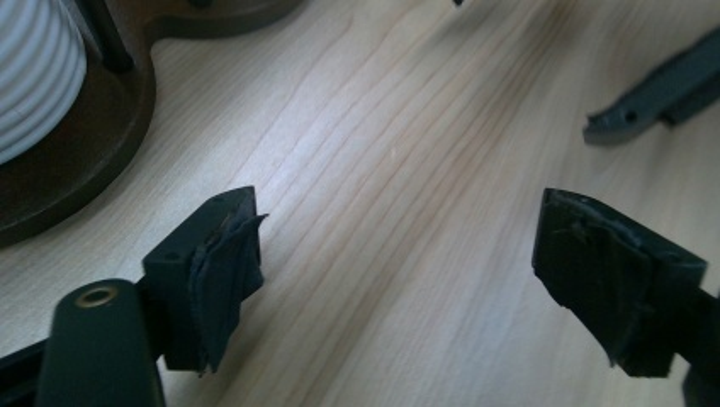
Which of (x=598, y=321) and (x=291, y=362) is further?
(x=291, y=362)

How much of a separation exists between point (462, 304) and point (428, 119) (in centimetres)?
7.6

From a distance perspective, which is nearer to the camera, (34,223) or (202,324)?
(202,324)

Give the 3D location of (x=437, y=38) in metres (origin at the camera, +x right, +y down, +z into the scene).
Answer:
(0.036, -0.078, 0.173)

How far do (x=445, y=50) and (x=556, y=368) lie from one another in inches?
5.52

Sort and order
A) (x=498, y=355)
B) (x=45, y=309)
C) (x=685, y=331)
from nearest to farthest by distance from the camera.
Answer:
(x=685, y=331)
(x=45, y=309)
(x=498, y=355)

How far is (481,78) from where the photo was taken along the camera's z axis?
0.17m

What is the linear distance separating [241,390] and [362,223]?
0.209 ft

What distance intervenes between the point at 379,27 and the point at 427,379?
0.14 m

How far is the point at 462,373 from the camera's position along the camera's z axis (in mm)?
121

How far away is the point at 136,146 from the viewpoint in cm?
11.6

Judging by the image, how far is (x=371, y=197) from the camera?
13.5 centimetres

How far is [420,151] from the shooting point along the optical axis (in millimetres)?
148

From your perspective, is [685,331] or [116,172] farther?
[116,172]

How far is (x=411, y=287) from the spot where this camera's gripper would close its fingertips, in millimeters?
32

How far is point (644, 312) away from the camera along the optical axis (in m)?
0.06

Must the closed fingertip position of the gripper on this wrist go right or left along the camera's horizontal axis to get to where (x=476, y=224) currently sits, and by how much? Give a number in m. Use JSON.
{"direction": "right", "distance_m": 0.035}

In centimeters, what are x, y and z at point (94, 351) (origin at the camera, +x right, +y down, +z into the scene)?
(-3.5, 2.0, 4.9)

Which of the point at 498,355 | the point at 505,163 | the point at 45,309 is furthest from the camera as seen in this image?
the point at 505,163

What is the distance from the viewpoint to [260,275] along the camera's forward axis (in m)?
0.11

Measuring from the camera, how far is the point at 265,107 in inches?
5.38

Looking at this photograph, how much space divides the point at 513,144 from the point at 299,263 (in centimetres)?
10.7

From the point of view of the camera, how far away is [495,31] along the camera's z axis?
0.18 meters

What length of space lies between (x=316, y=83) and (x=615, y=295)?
12.0 cm

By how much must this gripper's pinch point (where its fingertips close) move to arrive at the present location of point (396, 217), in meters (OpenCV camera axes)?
(0.003, 0.003, 0.024)

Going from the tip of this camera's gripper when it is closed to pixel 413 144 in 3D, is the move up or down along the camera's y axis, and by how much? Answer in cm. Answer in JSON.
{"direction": "up", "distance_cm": 2.6}

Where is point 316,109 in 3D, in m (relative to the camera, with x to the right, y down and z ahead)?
(-0.017, -0.036, 0.142)
